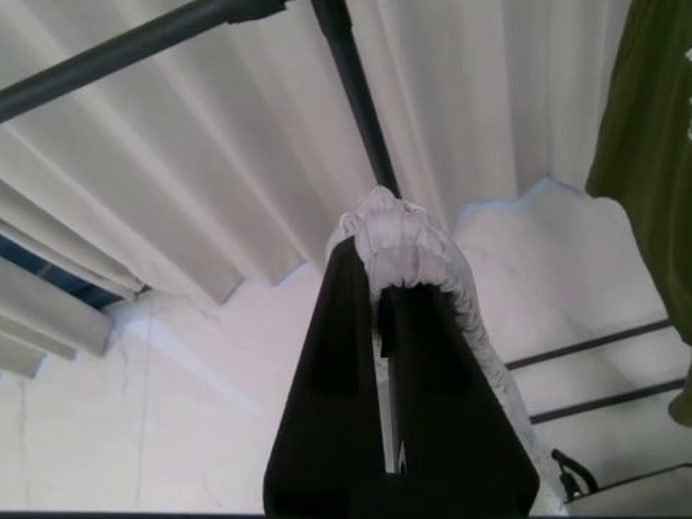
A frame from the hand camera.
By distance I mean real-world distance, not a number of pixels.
### Kindly provide the distance between the spot at (547, 374) and the spot at (646, 245).
0.52 metres

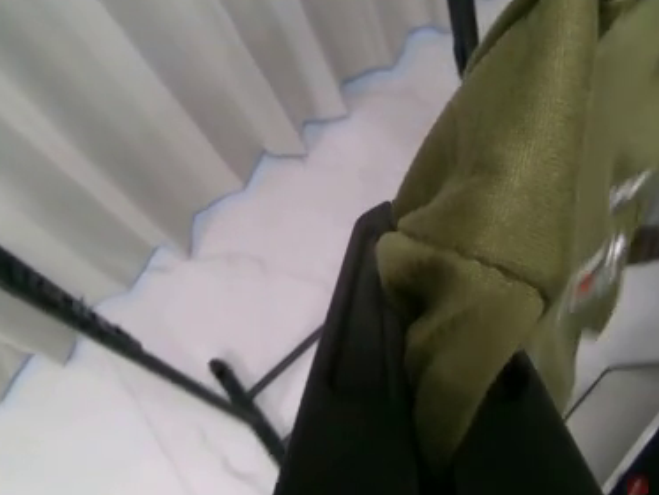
### Kindly provide the distance between the spot at (244, 324) and the spot at (29, 73).
0.70 metres

